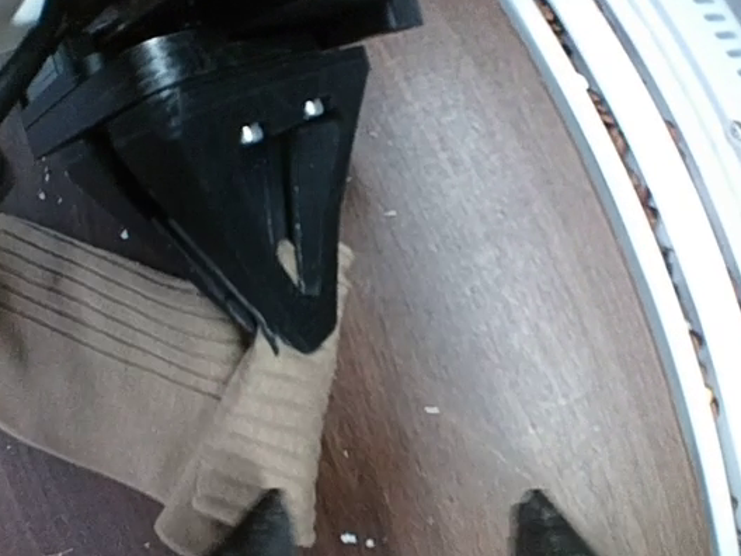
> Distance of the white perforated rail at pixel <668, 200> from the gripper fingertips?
5.8 in
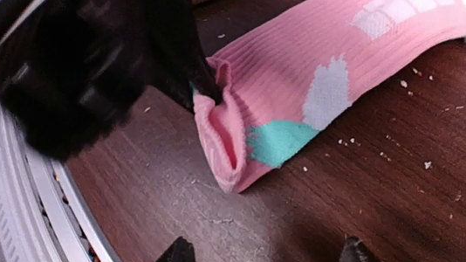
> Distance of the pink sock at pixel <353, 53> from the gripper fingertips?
3.9 in
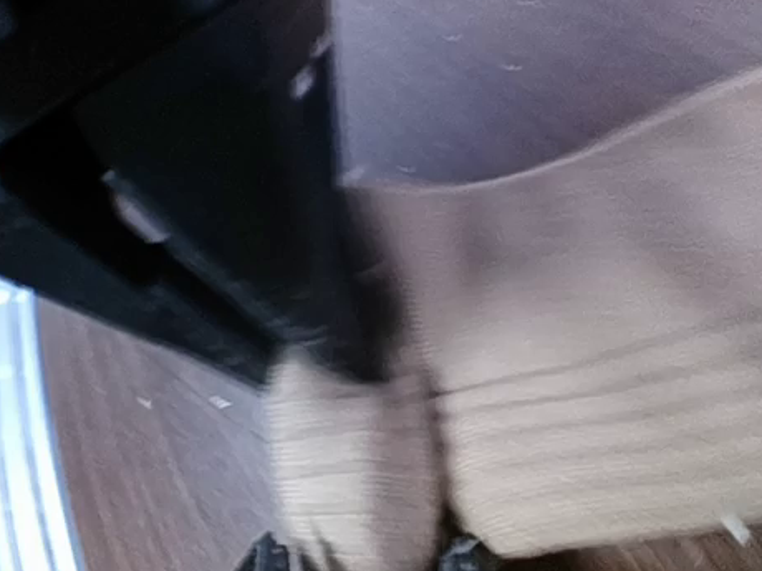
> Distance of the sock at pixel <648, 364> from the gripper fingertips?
2.4 in
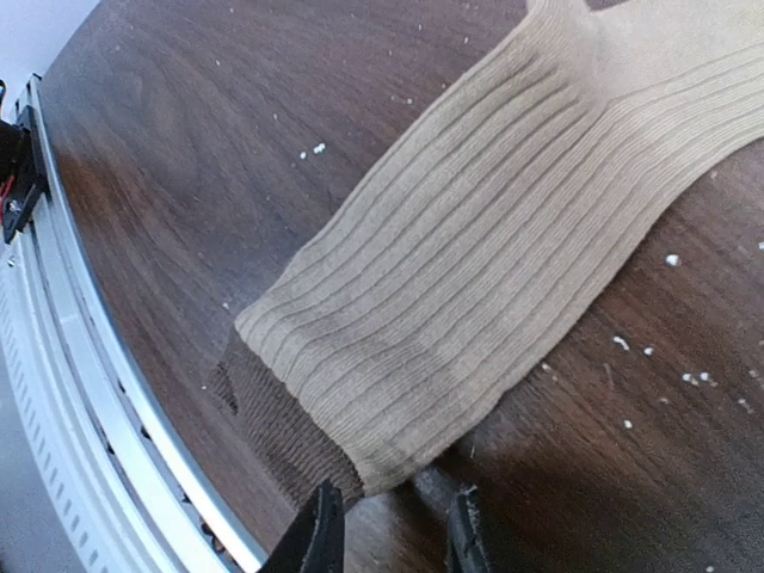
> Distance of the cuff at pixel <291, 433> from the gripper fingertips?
1.7 in
